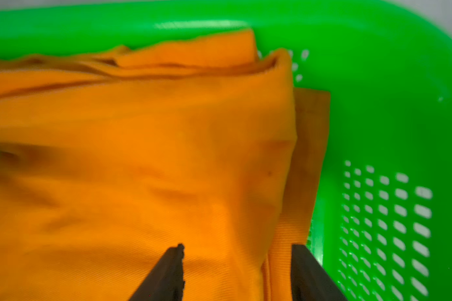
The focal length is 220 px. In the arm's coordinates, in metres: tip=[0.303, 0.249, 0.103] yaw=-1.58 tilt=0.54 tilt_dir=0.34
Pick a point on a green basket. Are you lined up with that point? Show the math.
Green basket: pixel (412, 232)
Where the gripper would land: (251, 218)
Offset right in the image: about 0.083 m
Offset up in the image: about 0.007 m (measured parallel to the ground, though from here the point appears below the landing spot)
Image right, in the arm's axes = (cos(yaw), sin(yaw)) = (cos(-1.58), sin(-1.58)) = (-0.009, -1.000)
Image up, in the arm's axes = (-sin(yaw), cos(yaw)) = (1.000, -0.009)
Move = offset right * image right + offset up * image up = 0.083 * (-0.009, -1.000) + 0.007 * (1.000, -0.009) = (0.006, -0.083) m
Target = tip + move = (0.303, 0.249) + (0.006, -0.083) = (0.309, 0.166) m
Length of the move = sqrt(0.006^2 + (-0.083)^2) = 0.083 m
Lined up (within 0.02 m)? 0.083 >= 0.02, so no
